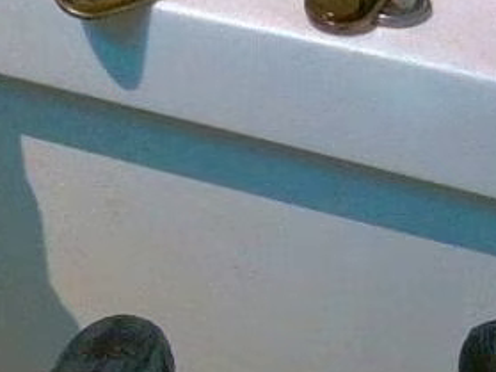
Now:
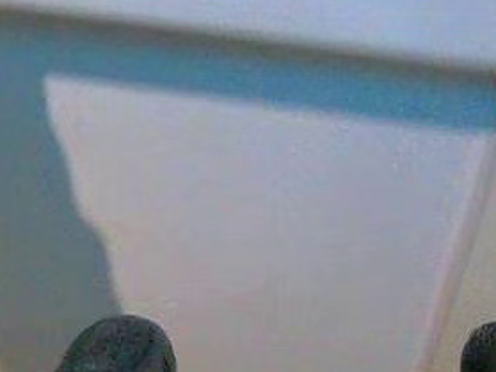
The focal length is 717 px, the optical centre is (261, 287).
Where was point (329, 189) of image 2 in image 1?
[366, 301]
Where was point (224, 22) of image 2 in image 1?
[284, 138]
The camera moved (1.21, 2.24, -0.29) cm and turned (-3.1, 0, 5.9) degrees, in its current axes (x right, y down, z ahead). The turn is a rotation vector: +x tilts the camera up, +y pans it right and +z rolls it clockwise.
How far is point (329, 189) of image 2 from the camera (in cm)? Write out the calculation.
Match in image 1: (366, 301)
Lens distortion: small
Corrected for the turn = (366, 301) rotated by (3.1, 0, -5.9) degrees = (365, 251)
Disparity in y = 251 − 189 = 62 px
Pixels from centre = 251 − 287 = -36 px
Depth = (focal length × move down − pixels from centre × move ahead) / disparity = (717 × 2.24 − (-36) × (-0.29)) / 62 = (1606.08 − 10.44) / 62 = 1595.64 / 62 = 25.7 cm
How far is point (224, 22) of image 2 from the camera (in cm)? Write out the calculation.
Match in image 1: (284, 138)
Lens distortion: small
Corrected for the turn = (284, 138) rotated by (3.1, 0, -5.9) degrees = (267, 95)
Disparity in y = 95 − 22 = 73 px
Pixels from centre = 95 − 287 = -192 px
Depth = (focal length × move down − pixels from centre × move ahead) / disparity = (717 × 2.24 − (-192) × (-0.29)) / 73 = (1606.08 − 55.68) / 73 = 1550.4 / 73 = 21.2 cm
